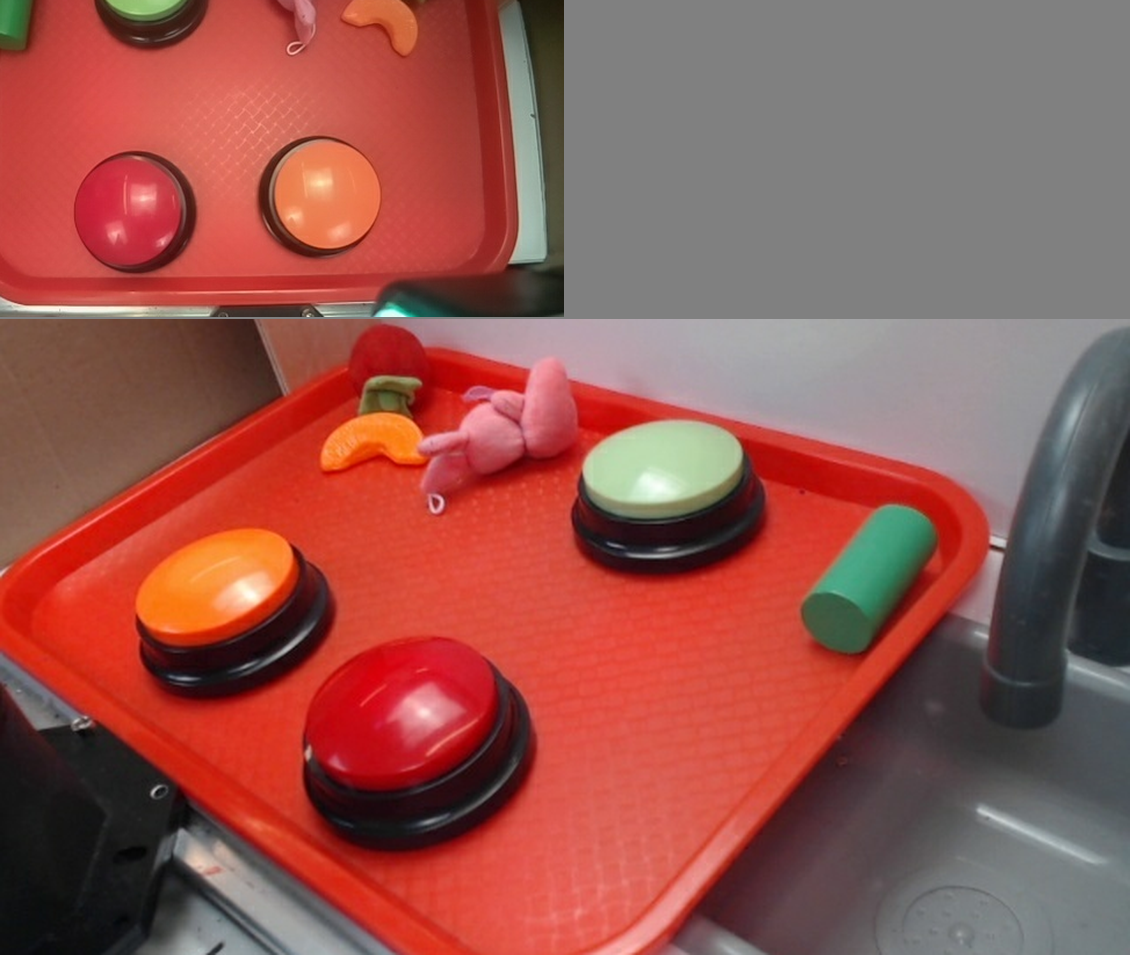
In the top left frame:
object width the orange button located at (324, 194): 70 millimeters
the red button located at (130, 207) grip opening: 73 millimeters
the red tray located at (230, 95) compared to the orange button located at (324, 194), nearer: The orange button
